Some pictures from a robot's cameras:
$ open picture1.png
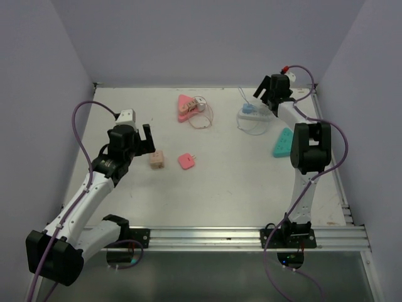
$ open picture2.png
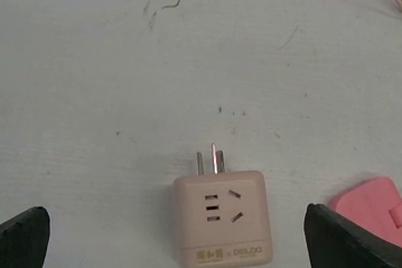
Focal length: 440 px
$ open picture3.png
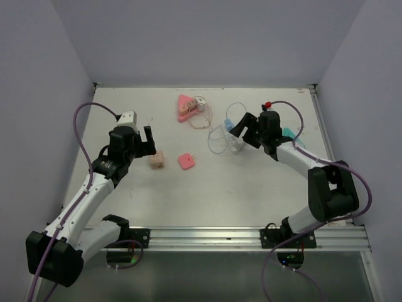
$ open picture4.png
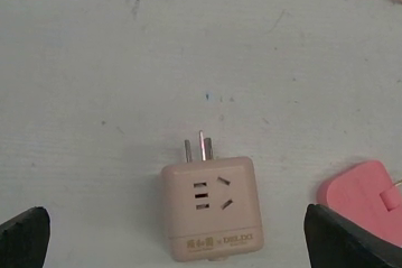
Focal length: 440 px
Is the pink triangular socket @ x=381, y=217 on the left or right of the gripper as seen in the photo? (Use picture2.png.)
The lateral correction needed for the pink triangular socket @ x=381, y=217 is to the right.

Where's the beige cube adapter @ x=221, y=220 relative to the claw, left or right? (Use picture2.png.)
To line up with the beige cube adapter @ x=221, y=220, the gripper must shift right.

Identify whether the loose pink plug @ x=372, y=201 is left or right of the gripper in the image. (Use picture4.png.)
For alignment with the loose pink plug @ x=372, y=201, the direction of travel is right.

